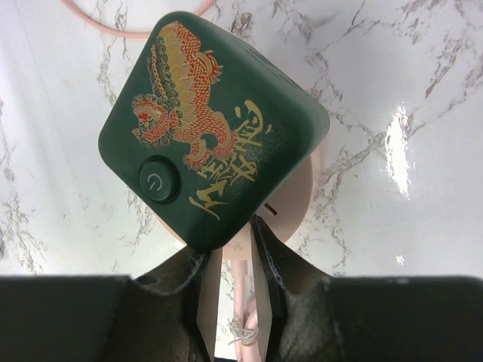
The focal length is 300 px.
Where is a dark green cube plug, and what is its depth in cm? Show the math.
Pixel: (208, 127)
Edges: (135, 65), (273, 192)
Apparent size = √((273 - 135)² + (192 - 65)²) = 188 px
True size ≈ 5.4 cm
Depth = focal length · true size / apparent size = 300 · 5.4 / 188 = 8.6 cm
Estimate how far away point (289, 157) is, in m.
0.077
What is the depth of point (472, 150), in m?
0.135
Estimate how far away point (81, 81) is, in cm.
20.3
